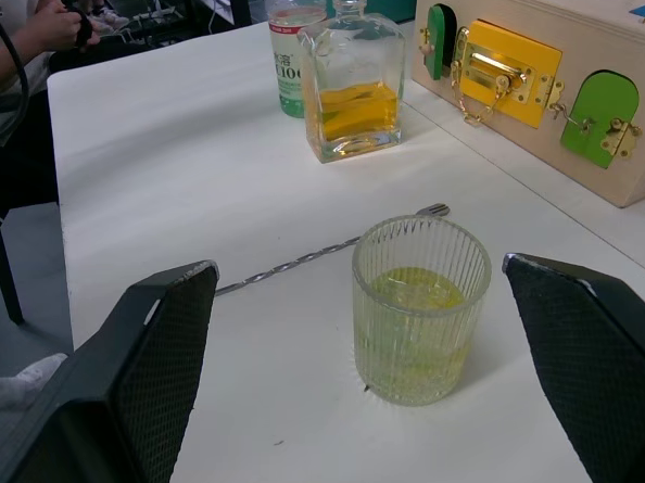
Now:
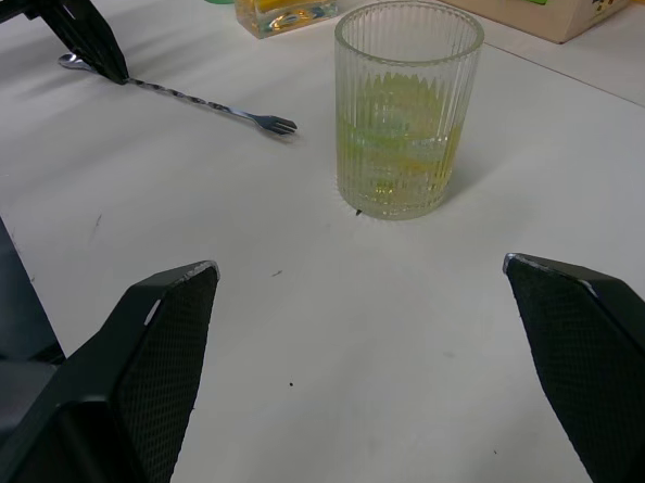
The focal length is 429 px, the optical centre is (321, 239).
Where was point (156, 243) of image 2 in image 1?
hidden
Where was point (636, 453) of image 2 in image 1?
on the gripper
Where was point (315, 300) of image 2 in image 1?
[306, 482]
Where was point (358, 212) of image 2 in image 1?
[367, 388]
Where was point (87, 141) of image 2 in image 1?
[151, 258]
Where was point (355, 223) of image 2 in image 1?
[362, 399]
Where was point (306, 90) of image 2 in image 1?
[351, 230]
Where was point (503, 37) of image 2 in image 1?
[561, 191]
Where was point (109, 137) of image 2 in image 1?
[169, 257]
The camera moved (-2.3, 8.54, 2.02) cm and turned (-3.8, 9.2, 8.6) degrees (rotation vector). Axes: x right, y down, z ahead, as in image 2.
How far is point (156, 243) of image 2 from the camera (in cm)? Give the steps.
Match in image 1: hidden, so can't triangulate
Depth ≈ 23.1 cm
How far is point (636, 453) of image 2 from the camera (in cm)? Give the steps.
Match in image 1: it moves with the camera, so can't triangulate
Depth ≈ 6.3 cm
